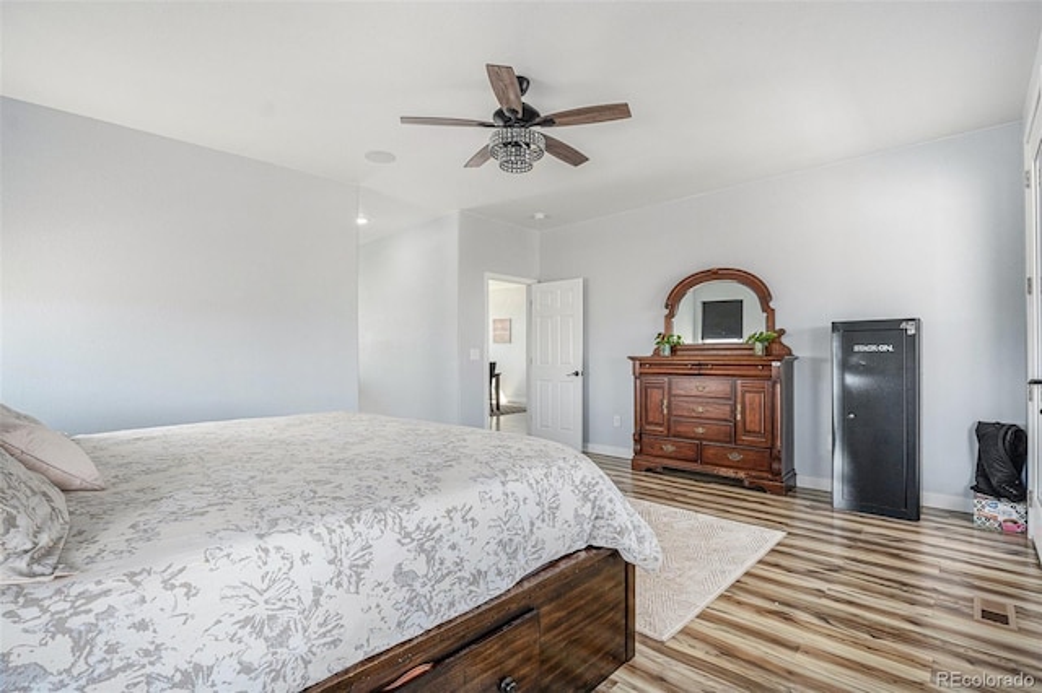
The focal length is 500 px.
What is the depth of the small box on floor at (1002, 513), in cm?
306.1
